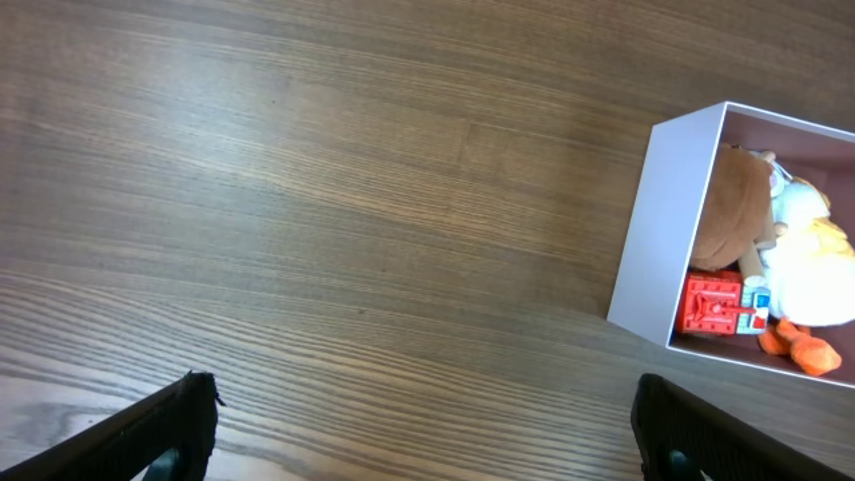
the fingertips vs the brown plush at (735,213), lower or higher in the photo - Lower.
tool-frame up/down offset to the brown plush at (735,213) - 5.4 cm down.
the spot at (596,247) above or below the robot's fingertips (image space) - Above.
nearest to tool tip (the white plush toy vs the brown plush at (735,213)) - The brown plush.
